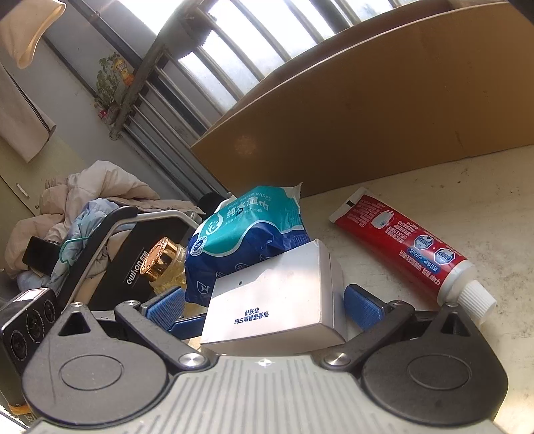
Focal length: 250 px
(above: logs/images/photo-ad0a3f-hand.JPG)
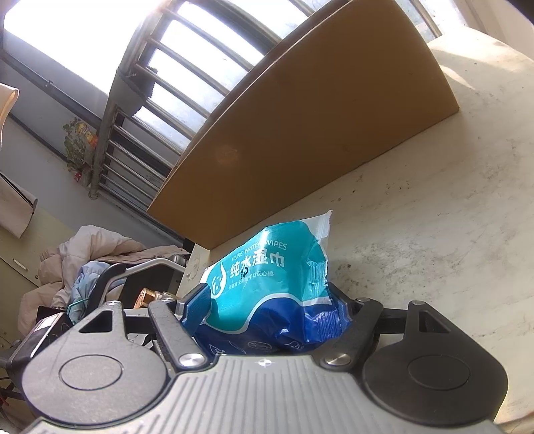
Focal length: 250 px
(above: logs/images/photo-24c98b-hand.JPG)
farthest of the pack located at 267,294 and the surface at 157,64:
The surface at 157,64
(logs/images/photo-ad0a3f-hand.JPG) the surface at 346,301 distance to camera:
11.9 cm
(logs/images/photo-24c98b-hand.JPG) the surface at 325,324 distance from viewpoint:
9.0 cm
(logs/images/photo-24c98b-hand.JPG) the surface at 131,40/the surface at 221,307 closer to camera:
The surface at 221,307
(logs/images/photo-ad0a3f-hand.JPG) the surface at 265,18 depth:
51.4 cm
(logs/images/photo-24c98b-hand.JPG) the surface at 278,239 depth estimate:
11.2 cm
